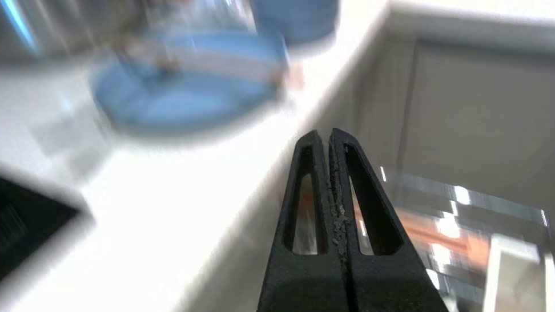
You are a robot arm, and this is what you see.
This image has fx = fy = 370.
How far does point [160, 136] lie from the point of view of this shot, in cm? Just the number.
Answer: 31.3
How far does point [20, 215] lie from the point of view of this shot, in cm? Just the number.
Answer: 26.0
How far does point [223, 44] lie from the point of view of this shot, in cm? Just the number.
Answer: 39.5
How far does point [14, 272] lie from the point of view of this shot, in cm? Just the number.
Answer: 23.1
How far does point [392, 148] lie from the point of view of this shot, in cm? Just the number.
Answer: 73.1
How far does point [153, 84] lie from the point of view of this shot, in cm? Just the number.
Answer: 35.3
